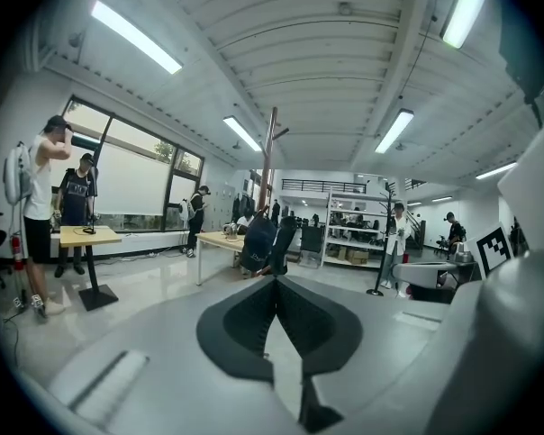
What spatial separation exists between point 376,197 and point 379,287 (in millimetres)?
2031

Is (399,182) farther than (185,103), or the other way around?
(399,182)

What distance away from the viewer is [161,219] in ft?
8.89

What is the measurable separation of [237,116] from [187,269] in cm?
283.0

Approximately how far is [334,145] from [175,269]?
3.95 metres

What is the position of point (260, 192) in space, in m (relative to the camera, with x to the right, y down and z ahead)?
(-0.053, -0.117, 0.622)

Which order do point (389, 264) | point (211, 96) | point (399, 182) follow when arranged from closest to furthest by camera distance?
point (211, 96)
point (389, 264)
point (399, 182)

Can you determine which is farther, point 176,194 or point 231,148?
point 231,148

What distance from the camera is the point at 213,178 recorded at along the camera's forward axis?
380.5 centimetres

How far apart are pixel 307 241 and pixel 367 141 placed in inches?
93.05

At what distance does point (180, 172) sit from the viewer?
115.95 inches

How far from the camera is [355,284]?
213.6 centimetres

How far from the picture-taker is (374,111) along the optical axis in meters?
1.35

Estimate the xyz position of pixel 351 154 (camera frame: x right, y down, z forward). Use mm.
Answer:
(1961, -1543, 2843)

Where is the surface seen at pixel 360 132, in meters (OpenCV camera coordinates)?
(1.644, -1.561, 1.972)

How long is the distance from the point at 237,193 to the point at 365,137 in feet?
13.76

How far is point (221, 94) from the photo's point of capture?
1.52 meters

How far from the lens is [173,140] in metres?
2.44

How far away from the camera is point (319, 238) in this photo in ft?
9.29

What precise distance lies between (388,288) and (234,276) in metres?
2.73

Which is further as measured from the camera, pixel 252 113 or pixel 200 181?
pixel 200 181

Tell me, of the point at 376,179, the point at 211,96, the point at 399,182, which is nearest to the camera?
the point at 211,96

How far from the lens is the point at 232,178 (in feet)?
15.30
